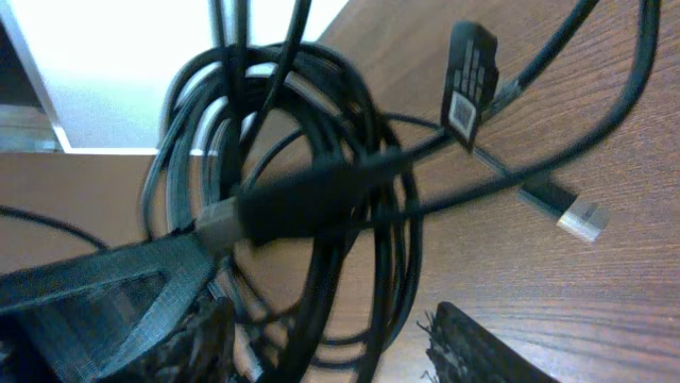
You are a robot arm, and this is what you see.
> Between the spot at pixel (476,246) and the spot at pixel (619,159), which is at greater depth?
spot at pixel (476,246)
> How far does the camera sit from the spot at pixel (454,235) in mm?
317
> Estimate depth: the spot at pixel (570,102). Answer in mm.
232
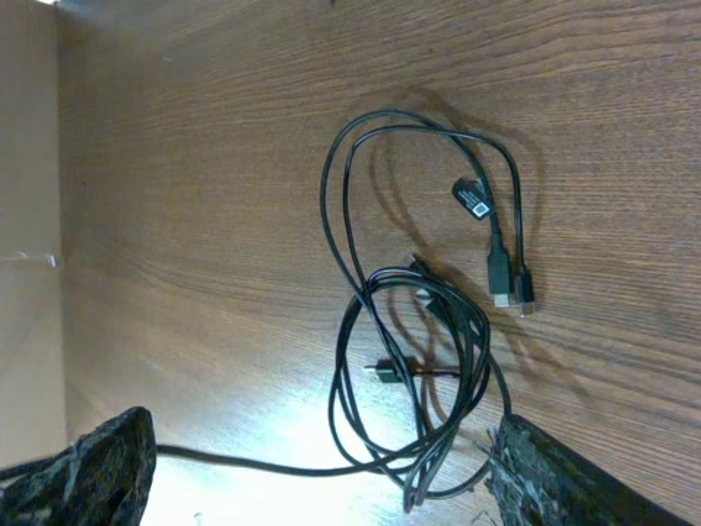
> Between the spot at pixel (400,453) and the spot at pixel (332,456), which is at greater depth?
spot at pixel (332,456)
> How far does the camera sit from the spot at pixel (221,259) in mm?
463
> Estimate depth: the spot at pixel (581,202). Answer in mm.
245
